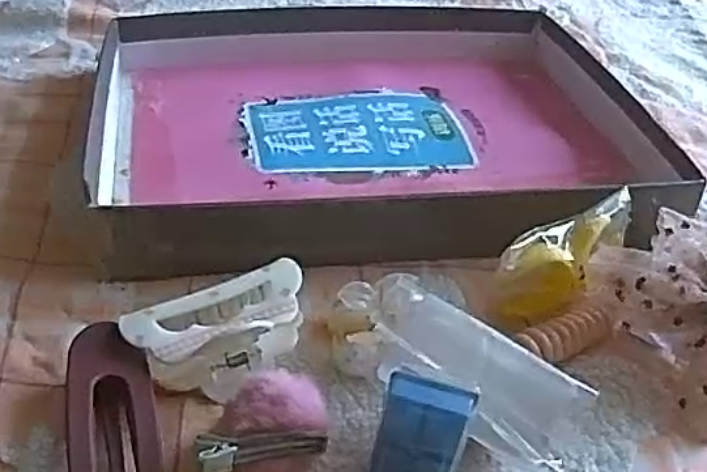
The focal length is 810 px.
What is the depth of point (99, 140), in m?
0.397
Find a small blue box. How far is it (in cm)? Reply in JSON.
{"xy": [421, 436], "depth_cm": 26.9}
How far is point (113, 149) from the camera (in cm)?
43.0
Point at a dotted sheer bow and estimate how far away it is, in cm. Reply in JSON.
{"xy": [706, 315], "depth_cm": 30.1}
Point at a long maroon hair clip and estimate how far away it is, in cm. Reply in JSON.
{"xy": [114, 462], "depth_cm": 28.0}
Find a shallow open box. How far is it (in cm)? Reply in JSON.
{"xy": [131, 119], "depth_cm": 46.3}
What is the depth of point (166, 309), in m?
0.313
